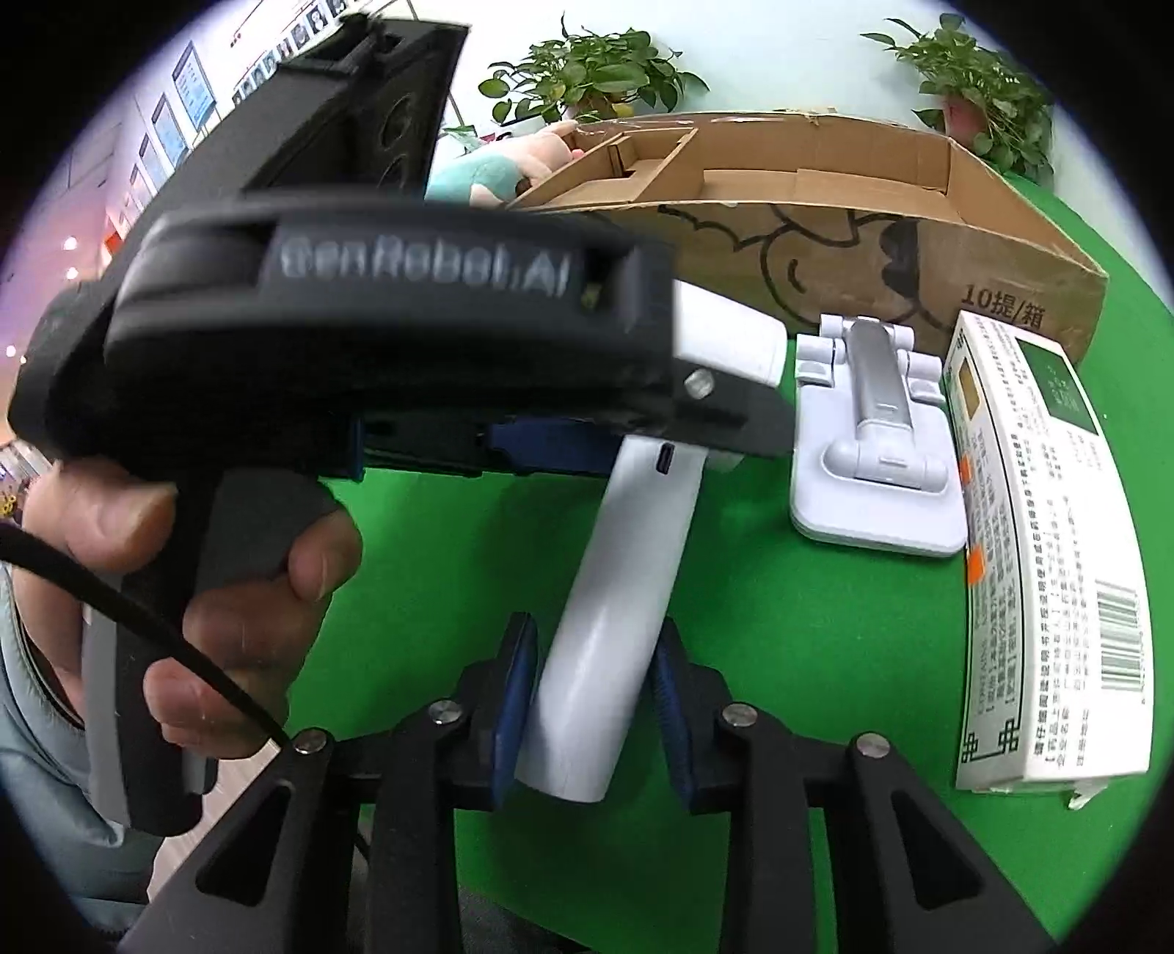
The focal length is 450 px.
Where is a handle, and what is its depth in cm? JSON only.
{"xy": [608, 623], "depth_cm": 10.2}
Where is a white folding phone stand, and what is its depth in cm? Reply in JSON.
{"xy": [880, 454], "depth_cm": 11.9}
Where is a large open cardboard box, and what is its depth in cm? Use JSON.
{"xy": [843, 243], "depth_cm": 14.1}
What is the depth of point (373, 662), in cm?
15.2
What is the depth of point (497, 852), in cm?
10.2
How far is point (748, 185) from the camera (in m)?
0.337
